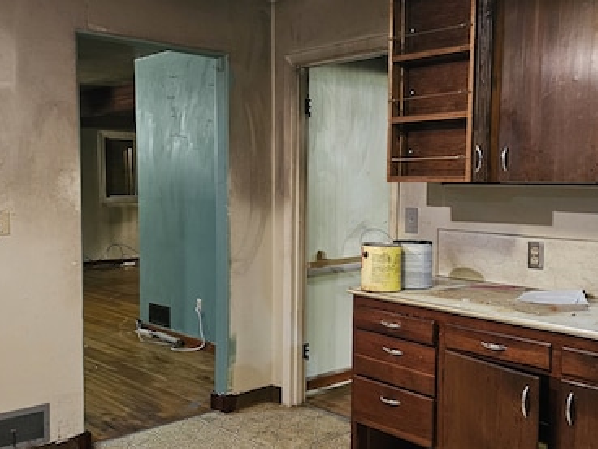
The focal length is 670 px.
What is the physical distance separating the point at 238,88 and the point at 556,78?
2001mm

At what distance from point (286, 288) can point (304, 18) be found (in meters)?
1.59

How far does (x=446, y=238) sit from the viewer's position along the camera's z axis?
3.05 metres

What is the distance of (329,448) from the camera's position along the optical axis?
339 cm

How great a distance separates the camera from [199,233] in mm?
5154

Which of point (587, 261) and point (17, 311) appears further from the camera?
point (17, 311)

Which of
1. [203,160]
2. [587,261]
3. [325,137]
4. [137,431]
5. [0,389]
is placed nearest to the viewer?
[587,261]

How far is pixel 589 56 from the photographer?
232 cm

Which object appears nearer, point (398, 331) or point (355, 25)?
point (398, 331)

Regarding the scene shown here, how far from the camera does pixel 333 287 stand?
4.42 metres

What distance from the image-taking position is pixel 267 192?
13.3 ft

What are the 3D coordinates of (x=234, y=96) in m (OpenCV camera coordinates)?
(-0.37, -0.74, 3.92)

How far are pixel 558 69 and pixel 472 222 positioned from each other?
0.80 metres

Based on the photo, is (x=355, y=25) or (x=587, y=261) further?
(x=355, y=25)

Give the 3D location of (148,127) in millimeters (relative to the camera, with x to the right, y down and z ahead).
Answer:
(-1285, -825, 5799)

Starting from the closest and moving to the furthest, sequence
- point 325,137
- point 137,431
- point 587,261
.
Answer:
point 587,261 → point 137,431 → point 325,137

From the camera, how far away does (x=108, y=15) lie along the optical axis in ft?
11.1

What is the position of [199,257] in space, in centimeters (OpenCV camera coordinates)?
(-77, 26, 516)

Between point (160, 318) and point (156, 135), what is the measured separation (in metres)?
1.54

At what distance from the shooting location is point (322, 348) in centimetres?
437

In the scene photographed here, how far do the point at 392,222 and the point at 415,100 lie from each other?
0.65 m

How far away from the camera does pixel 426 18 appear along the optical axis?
2.84 m

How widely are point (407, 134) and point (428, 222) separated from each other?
44 cm
